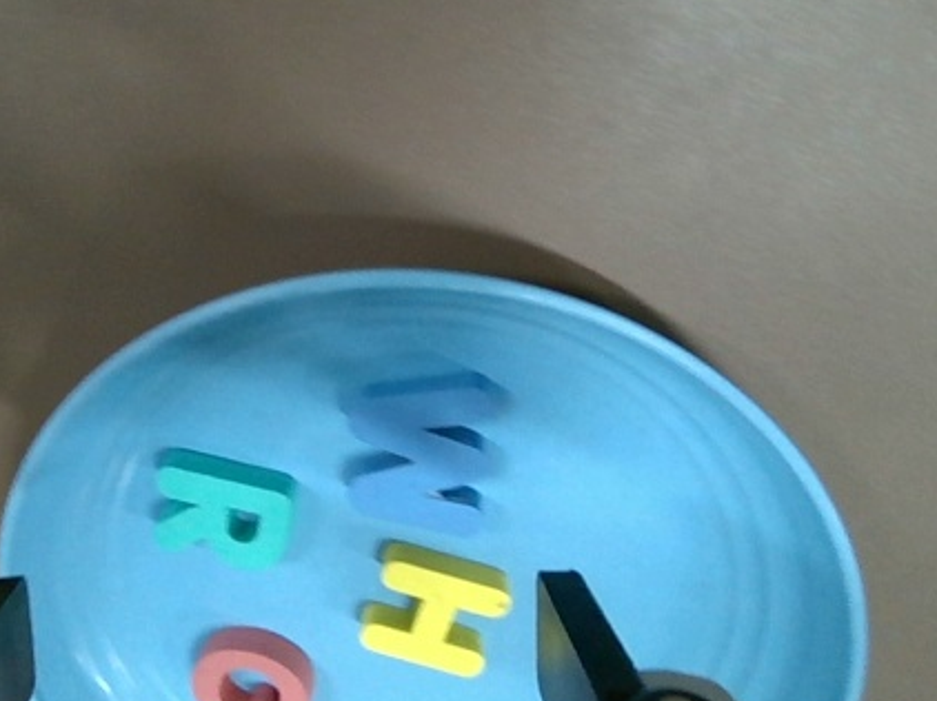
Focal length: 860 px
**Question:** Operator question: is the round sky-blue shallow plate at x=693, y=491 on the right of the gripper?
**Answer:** yes

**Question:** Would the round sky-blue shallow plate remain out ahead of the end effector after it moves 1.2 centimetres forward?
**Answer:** yes

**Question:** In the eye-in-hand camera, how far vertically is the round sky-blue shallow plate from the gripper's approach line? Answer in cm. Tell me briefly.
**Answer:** 0.7 centimetres up in the wrist view.

